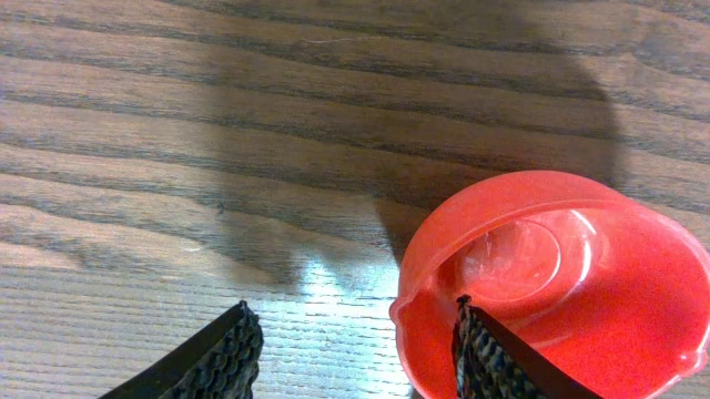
> Compute the depth of the red scoop at (587, 276) in camera coordinates. Measure in inches. Digits only.
3.7
> How far is pixel (10, 207) from me, looking through this camera in inches? Digits only.
4.1
> Give an estimate of the distance between pixel (33, 196) and the red scoop at (587, 276). Measure in inches. Digits only.
6.1
> Compute the depth of pixel (631, 83) in camera coordinates. Measure in inches. Digits only.
3.6
